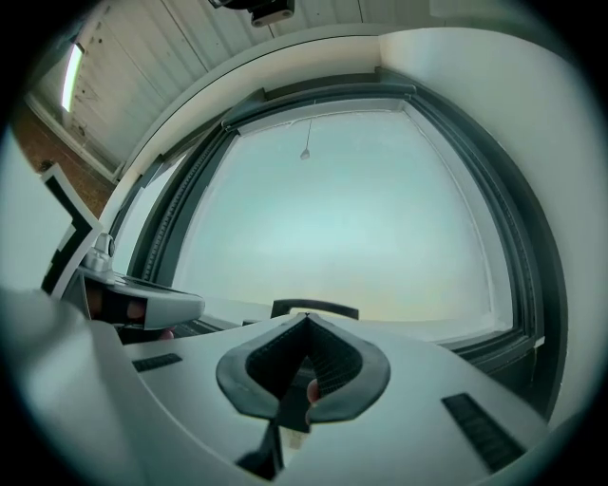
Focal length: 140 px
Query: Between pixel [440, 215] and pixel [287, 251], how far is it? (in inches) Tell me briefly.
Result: About 12 inches.
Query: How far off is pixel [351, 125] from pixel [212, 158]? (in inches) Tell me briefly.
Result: Somewhere around 21 inches.
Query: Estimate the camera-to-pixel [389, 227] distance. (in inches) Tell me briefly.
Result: Depth: 9 inches.
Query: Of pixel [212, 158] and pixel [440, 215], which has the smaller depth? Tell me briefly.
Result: Pixel [440, 215], I think.
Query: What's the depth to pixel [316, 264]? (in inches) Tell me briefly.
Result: Close to 10 inches.
